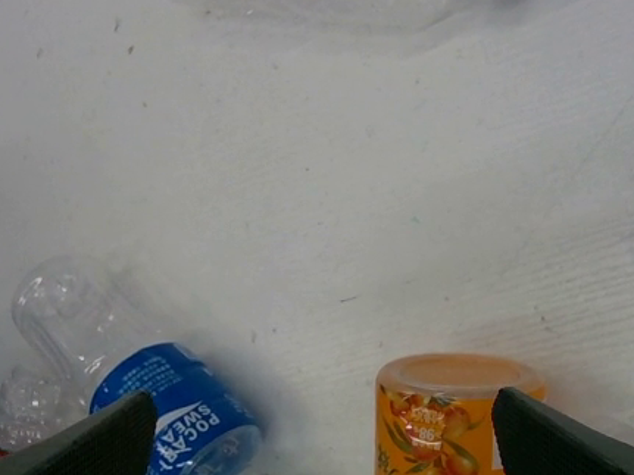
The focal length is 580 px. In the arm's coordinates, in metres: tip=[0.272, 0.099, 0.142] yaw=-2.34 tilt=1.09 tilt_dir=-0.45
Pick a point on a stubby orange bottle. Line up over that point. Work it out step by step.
Stubby orange bottle: at (453, 468)
Where the gripper would land: (415, 392)
Gap right in the picture ≈ 0.011 m
Gap up in the picture ≈ -0.026 m
Picture right, in the arm's axes = (cos(yaw), sin(yaw)) = (cos(-2.34), sin(-2.34)) = (-0.696, -0.718)
Picture up, in the arm's axes = (-sin(yaw), cos(yaw)) = (0.718, -0.696)
Move = gap right * picture right + gap up * picture up = 0.011 * (-0.696, -0.718) + (-0.026) * (0.718, -0.696) = (-0.026, 0.010) m
Goal = tip + move = (0.272, 0.099) + (-0.026, 0.010) = (0.246, 0.109) m
Length of the move = sqrt((-0.026)^2 + 0.010^2) = 0.028 m
Lined up to begin with (within 0.02 m)? 0.028 >= 0.02, so no
